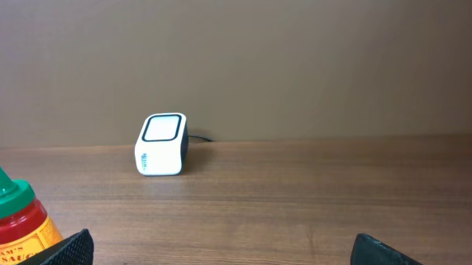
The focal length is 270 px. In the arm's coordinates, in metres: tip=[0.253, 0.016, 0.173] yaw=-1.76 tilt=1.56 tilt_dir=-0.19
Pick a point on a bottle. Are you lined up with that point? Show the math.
Bottle: pixel (18, 230)
Where the gripper would land if lowered straight down: below the image
Offset right in the image: about -0.162 m
Offset up in the image: about 0.084 m
Image right, in the arm's axes = (cos(yaw), sin(yaw)) = (cos(-1.76), sin(-1.76)) = (-0.188, -0.982)
Image up, in the arm's axes = (-sin(yaw), cos(yaw)) = (0.982, -0.188)
Move = offset right * image right + offset up * image up = -0.162 * (-0.188, -0.982) + 0.084 * (0.982, -0.188) = (0.113, 0.143) m
Goal = tip + move = (0.253, 0.016) + (0.113, 0.143) = (0.366, 0.159) m
Length of the move = sqrt(0.113^2 + 0.143^2) = 0.182 m
Lined up (within 0.02 m)? 0.182 >= 0.02, so no
